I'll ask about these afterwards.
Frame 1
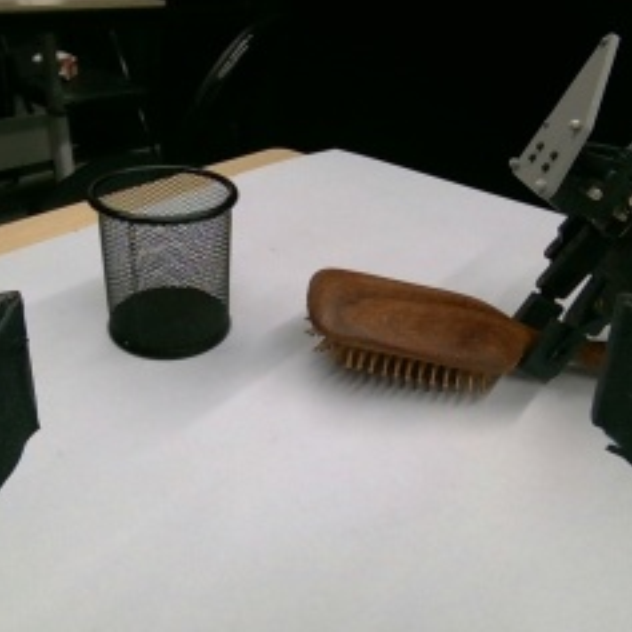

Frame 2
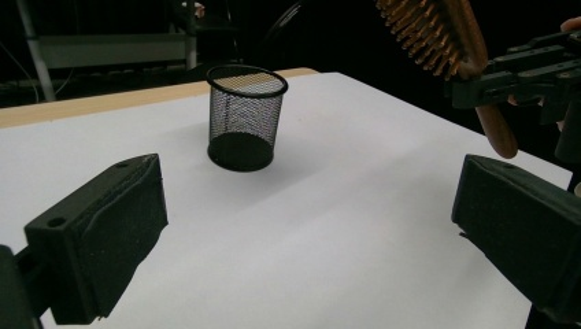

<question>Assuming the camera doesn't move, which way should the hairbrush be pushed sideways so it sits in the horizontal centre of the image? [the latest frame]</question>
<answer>left</answer>
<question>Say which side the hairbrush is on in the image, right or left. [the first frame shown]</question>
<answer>right</answer>
